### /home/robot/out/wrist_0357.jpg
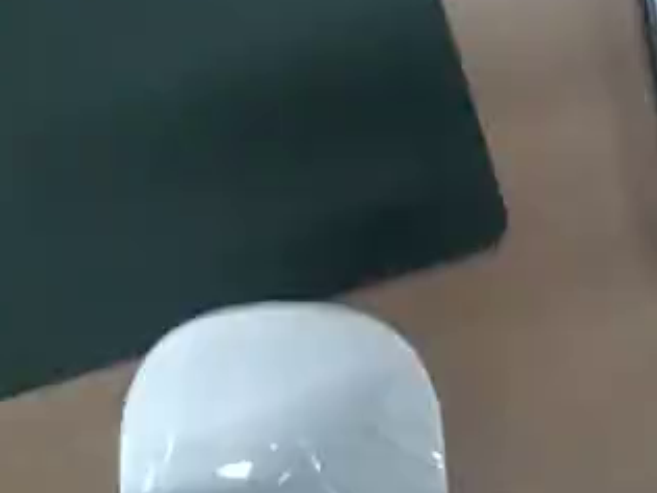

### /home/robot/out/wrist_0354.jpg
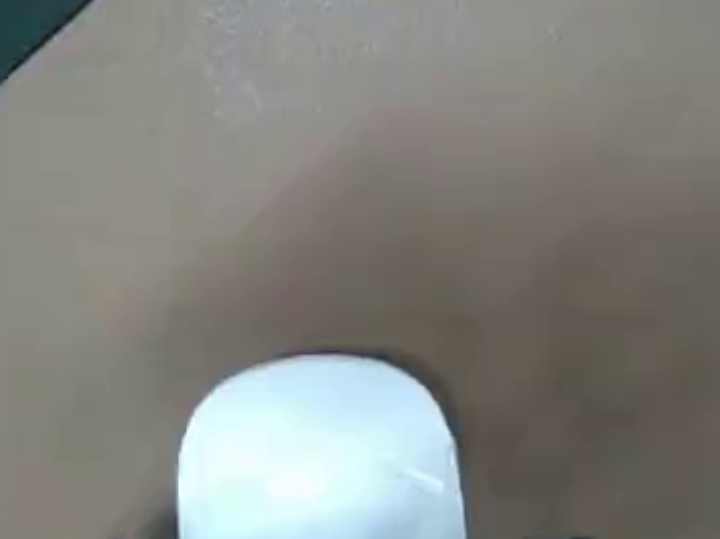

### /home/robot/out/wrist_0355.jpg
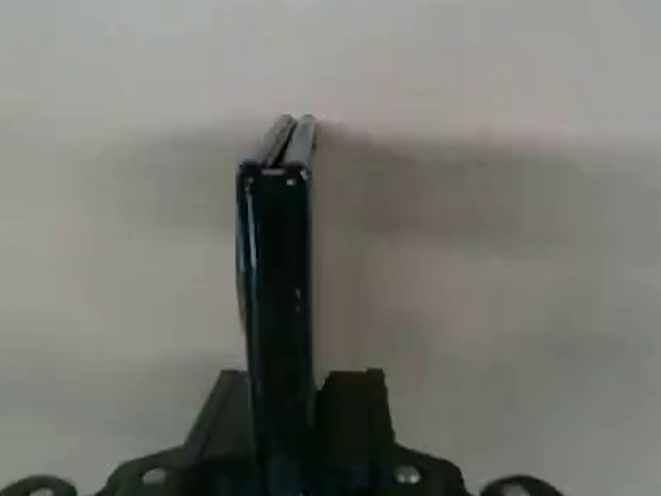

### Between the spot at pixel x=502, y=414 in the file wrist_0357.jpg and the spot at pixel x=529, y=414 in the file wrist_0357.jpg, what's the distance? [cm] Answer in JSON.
{"result_cm": 1.0}

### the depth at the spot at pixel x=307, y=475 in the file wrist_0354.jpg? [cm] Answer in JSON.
{"result_cm": 15.2}

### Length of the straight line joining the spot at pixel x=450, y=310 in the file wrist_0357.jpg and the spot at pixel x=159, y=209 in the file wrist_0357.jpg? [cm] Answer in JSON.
{"result_cm": 10.3}

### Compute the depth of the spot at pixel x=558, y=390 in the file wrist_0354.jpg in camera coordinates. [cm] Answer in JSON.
{"result_cm": 16.3}

